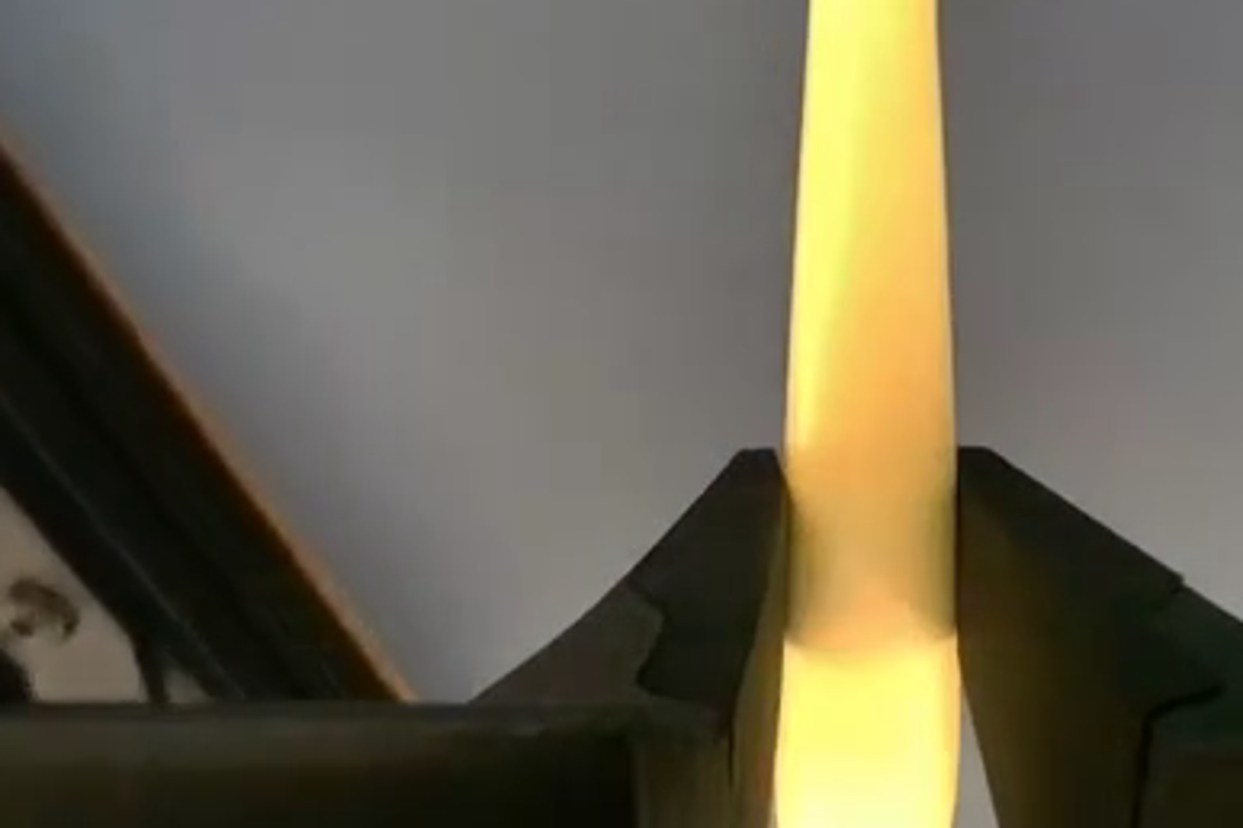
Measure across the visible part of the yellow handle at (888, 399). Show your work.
Actual span ≈ 1.5 cm
Edges: (788, 399), (952, 399)
Span in pixels = 952 − 788 = 164 px
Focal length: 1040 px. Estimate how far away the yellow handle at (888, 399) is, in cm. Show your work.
Depth = focal length × actual span / span in pixels = 1040 × 1.5 / 164 = 9.5 cm
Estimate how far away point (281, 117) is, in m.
0.124
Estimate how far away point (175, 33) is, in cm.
12.1
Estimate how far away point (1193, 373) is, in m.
0.121
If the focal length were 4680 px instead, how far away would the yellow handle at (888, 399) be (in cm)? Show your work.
Depth = focal length × actual span / span in pixels = 4680 × 1.5 / 164 = 42.8 cm
